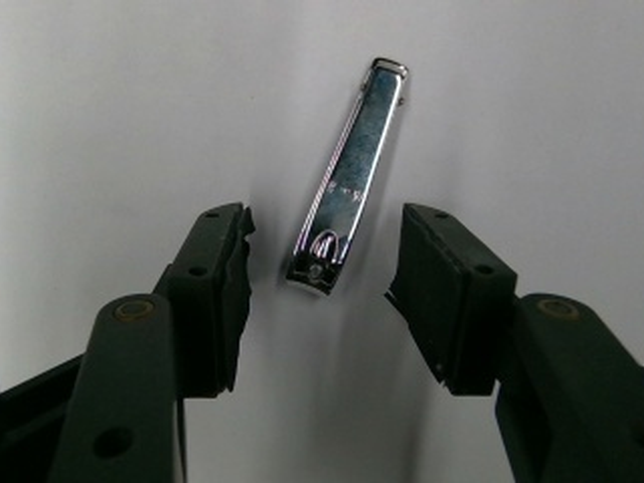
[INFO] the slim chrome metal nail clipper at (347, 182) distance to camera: 101 mm
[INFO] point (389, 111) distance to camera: 103 mm
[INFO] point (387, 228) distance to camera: 111 mm
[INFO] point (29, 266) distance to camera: 109 mm
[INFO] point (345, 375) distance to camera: 116 mm
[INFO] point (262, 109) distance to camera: 106 mm
